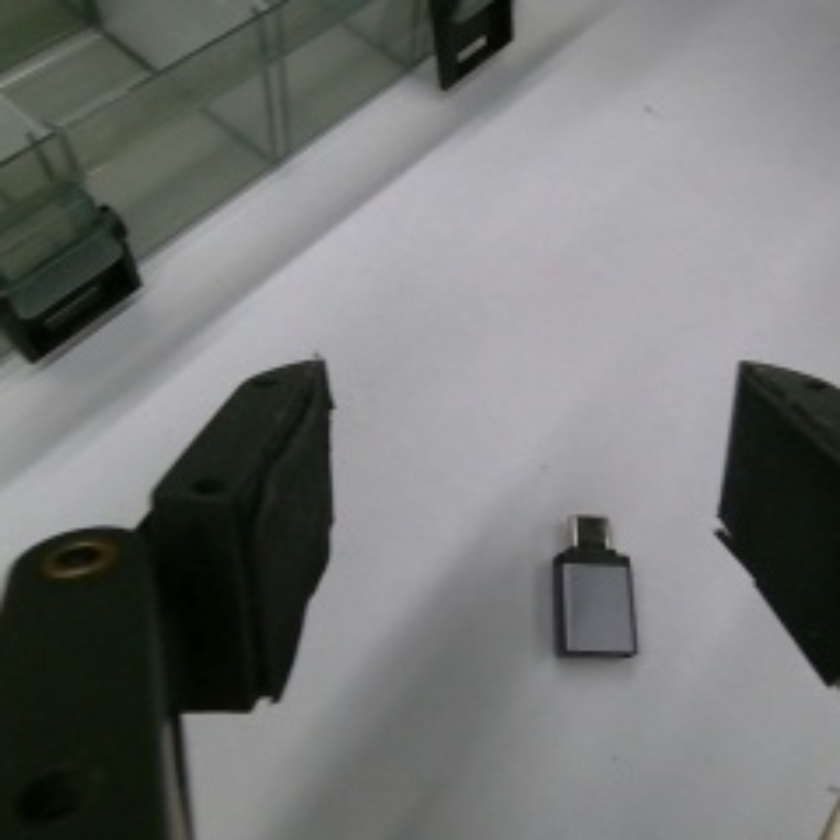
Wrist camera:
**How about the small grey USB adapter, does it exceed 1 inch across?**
No

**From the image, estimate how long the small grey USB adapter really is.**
1.0 inches

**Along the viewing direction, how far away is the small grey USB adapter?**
5.5 inches

